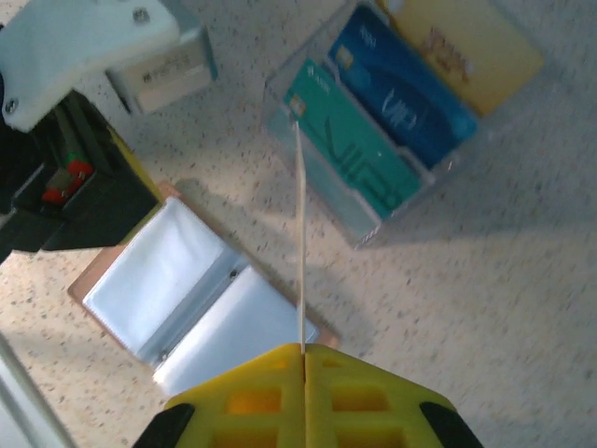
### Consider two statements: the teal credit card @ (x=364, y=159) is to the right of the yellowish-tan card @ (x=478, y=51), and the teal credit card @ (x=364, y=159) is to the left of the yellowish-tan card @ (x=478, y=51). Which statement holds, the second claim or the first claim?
the second claim

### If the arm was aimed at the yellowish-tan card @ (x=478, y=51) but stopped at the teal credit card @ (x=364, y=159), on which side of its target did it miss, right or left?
left

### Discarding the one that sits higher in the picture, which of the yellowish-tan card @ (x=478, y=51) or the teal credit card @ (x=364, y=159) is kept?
the teal credit card

